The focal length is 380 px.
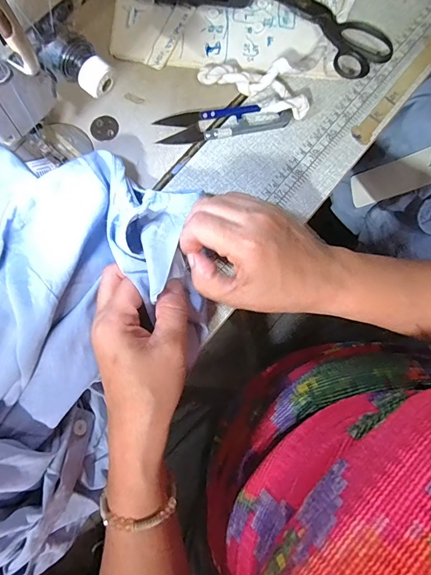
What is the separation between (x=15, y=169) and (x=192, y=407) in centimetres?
36.2

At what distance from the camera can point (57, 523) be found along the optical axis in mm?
258

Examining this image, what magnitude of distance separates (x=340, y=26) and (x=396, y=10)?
0.228ft

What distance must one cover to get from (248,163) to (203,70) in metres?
0.092

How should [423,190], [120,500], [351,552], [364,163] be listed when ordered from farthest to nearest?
[364,163] → [423,190] → [120,500] → [351,552]

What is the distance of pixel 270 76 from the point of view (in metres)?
0.317

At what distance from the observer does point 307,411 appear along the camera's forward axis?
0.343m

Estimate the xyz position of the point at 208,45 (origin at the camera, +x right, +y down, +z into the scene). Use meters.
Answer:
(-0.006, -0.226, 0.335)

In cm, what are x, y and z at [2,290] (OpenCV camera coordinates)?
(-13.9, 0.2, 23.8)

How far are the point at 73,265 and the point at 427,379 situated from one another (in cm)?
31.5

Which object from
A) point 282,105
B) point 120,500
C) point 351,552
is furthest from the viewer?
point 282,105

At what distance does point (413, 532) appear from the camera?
205 mm

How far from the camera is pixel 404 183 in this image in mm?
500

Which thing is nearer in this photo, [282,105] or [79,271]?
[79,271]

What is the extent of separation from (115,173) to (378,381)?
0.942 ft

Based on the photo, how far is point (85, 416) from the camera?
0.914ft

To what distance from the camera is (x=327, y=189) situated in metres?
0.329

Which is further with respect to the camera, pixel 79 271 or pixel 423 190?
pixel 423 190

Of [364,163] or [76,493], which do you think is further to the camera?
[364,163]

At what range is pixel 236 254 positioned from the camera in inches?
9.33

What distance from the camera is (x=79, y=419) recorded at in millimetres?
275

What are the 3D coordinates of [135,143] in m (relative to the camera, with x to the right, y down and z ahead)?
(-0.071, -0.128, 0.320)

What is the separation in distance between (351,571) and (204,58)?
38.8 cm
